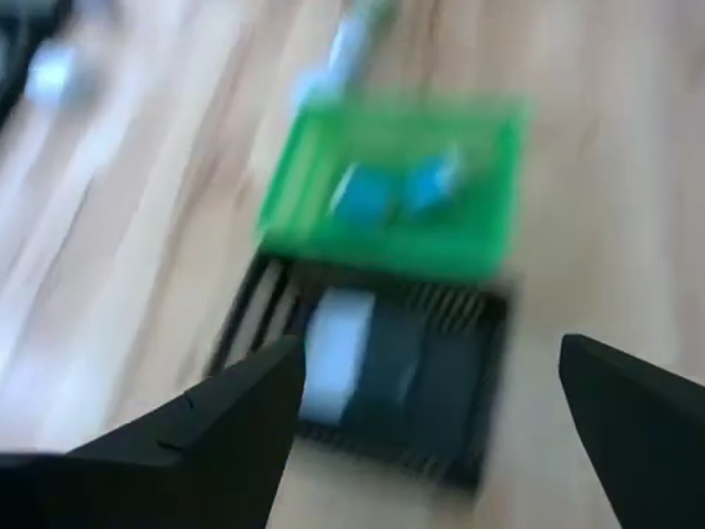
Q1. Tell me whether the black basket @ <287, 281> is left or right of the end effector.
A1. left

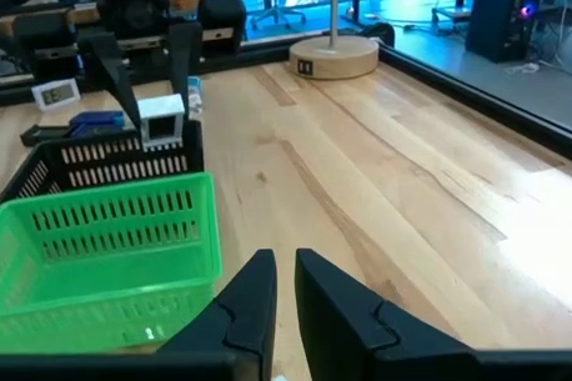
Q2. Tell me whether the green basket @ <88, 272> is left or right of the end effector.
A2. left

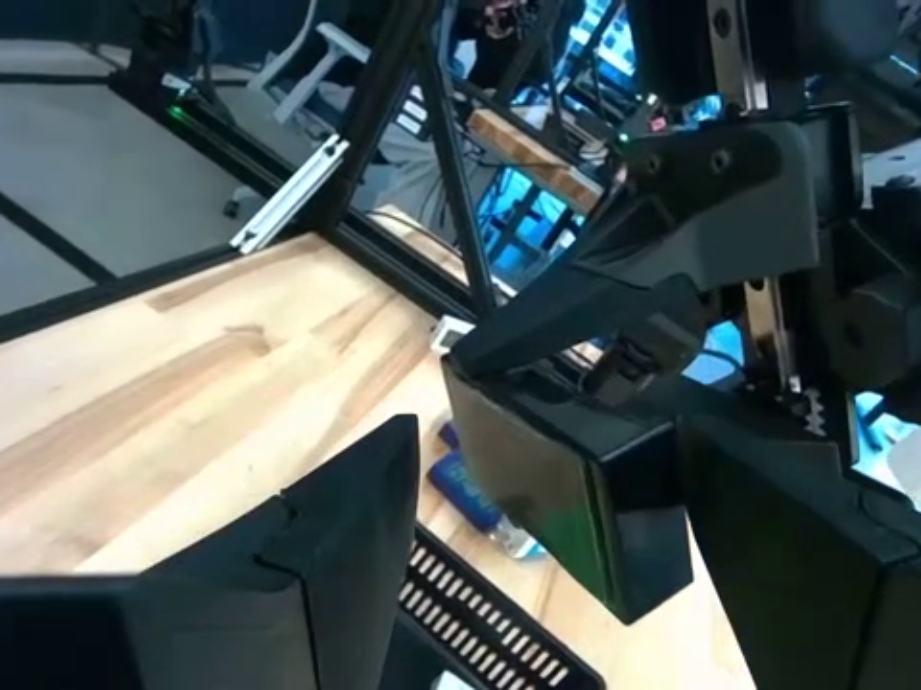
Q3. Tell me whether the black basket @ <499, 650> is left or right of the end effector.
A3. left

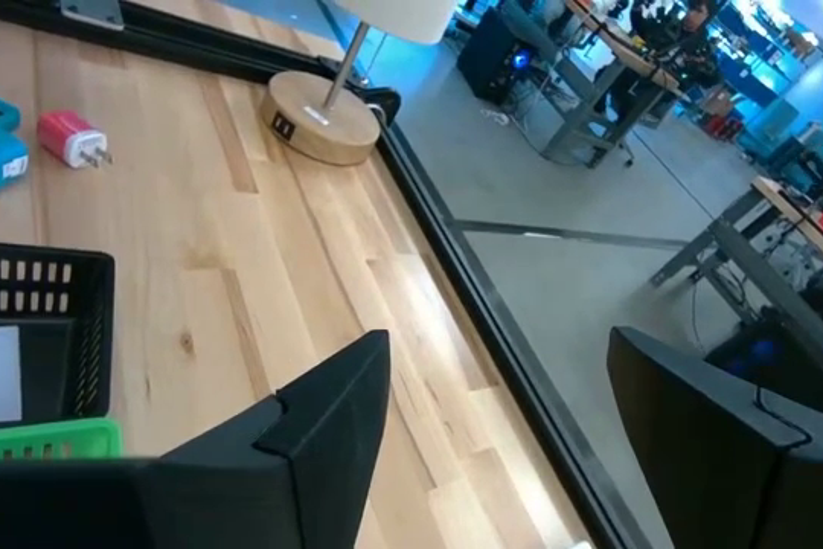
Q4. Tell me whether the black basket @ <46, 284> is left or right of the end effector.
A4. left

